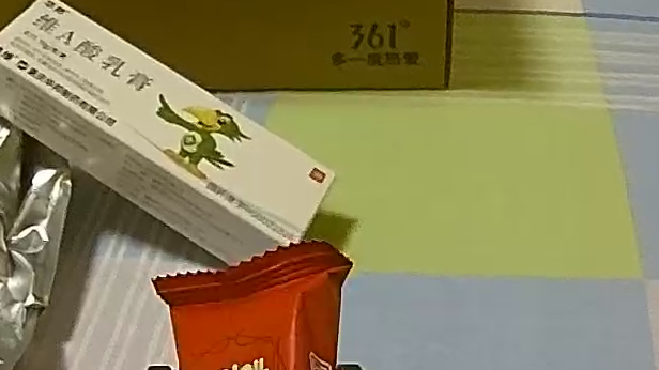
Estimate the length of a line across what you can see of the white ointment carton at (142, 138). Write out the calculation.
Real size ≈ 5.2 cm
Edges: (111, 189), (182, 77)
Size in the image = sqrt((182 - 111)^2 + (189 - 77)^2) = 133 px
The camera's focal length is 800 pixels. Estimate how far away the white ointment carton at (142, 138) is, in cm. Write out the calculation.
Depth = focal length * real size / size in the image = 800 * 5.2 / 133 = 31.3 cm
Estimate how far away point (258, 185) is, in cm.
29.8
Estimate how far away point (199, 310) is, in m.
0.132
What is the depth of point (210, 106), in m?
0.310
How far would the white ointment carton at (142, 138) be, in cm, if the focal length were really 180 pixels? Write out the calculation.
Depth = focal length * real size / size in the image = 180 * 5.2 / 133 = 7.0 cm
